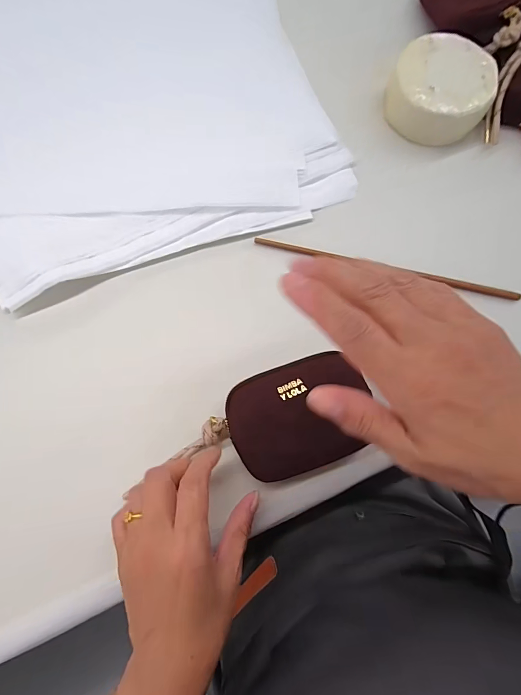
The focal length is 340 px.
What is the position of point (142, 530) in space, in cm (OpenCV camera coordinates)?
(-7.4, 11.5, 21.2)

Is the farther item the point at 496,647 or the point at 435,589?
the point at 435,589

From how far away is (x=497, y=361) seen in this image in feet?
0.52

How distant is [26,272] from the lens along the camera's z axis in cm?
30.0

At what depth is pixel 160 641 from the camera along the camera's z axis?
19.1 centimetres

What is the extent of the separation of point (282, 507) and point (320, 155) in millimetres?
329

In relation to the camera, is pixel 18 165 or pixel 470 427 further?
pixel 18 165

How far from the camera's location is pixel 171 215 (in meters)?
0.33

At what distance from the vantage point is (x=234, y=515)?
24.3 centimetres

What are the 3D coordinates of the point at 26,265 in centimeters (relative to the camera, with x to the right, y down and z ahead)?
(-20.3, -7.0, 29.8)

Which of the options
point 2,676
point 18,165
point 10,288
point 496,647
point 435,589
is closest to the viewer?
point 496,647

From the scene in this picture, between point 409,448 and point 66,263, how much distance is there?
299 mm

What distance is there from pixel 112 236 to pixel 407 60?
32.3cm

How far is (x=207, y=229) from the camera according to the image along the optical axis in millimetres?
327

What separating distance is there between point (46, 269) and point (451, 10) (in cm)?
47.1

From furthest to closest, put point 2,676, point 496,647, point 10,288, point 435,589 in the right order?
1. point 2,676
2. point 10,288
3. point 435,589
4. point 496,647

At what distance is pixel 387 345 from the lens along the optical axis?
155 millimetres

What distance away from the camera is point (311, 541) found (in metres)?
0.32

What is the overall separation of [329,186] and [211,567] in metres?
0.33

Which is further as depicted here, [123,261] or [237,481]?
[123,261]

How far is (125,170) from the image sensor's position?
1.735 feet

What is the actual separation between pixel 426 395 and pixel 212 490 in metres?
0.19

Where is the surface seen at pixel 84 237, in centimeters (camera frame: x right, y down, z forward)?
(-15.4, -9.6, 30.4)
